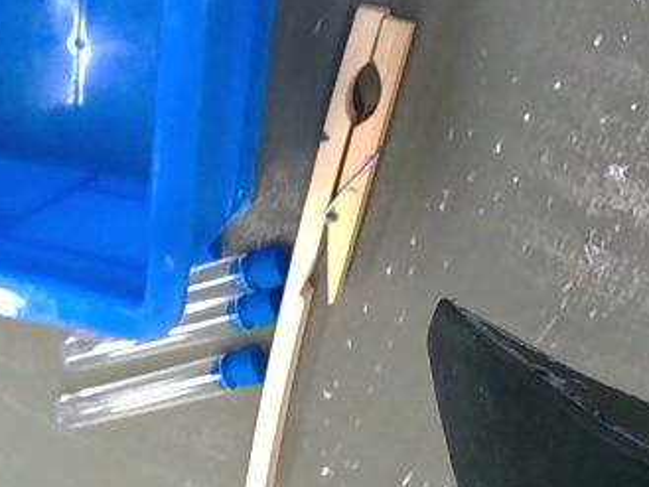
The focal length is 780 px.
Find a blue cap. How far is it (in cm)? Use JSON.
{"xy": [241, 369], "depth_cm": 26.5}
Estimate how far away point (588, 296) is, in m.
0.234
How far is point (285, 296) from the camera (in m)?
0.249
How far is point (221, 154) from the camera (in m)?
0.203
